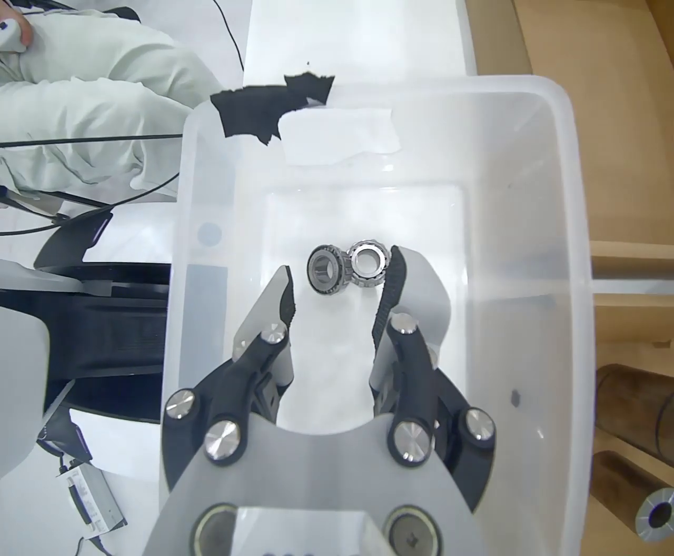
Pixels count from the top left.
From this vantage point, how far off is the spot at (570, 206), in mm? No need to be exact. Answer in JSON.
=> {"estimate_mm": 102}
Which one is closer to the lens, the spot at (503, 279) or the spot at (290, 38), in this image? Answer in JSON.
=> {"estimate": "spot at (503, 279)"}
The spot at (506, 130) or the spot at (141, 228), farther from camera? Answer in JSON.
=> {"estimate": "spot at (141, 228)"}
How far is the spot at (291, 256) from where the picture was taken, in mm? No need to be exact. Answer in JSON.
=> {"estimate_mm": 216}
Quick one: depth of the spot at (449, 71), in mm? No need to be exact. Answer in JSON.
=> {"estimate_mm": 215}
